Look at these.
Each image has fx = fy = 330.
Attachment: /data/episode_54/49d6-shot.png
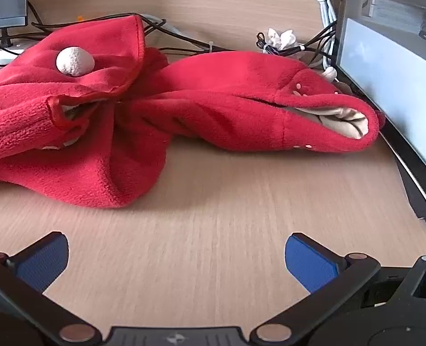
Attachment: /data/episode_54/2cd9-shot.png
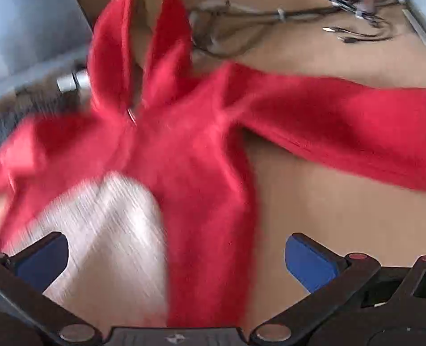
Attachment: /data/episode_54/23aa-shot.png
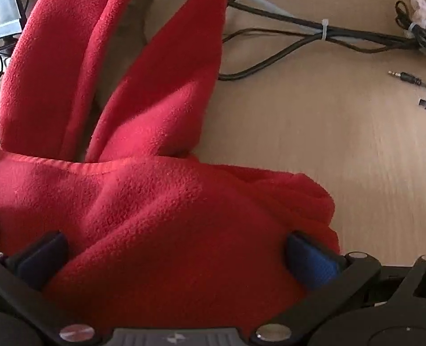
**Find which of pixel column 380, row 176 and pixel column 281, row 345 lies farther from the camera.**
From the camera's viewpoint, the farther of pixel column 380, row 176 and pixel column 281, row 345 is pixel column 380, row 176.

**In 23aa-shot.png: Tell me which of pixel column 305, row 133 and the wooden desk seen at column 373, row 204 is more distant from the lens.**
Of pixel column 305, row 133 and the wooden desk seen at column 373, row 204, the more remote from the camera is pixel column 305, row 133.

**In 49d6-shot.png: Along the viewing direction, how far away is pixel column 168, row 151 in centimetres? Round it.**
The z-distance from the camera to pixel column 168, row 151 is 34 centimetres.

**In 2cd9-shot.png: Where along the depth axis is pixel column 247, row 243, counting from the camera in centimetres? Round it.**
Pixel column 247, row 243 appears at a camera distance of 28 centimetres.

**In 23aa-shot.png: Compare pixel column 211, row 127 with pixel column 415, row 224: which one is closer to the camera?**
Of pixel column 211, row 127 and pixel column 415, row 224, nearest the camera position is pixel column 415, row 224.

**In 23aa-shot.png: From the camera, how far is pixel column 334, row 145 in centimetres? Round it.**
The camera is separated from pixel column 334, row 145 by 22 centimetres.

